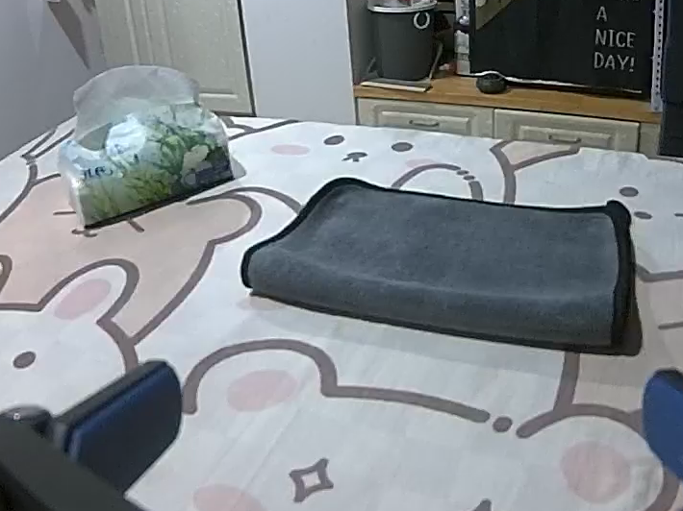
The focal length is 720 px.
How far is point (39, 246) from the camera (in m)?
0.670
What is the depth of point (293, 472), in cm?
41.8
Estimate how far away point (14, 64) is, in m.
1.207
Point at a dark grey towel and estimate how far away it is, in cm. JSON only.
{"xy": [412, 259], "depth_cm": 60.2}
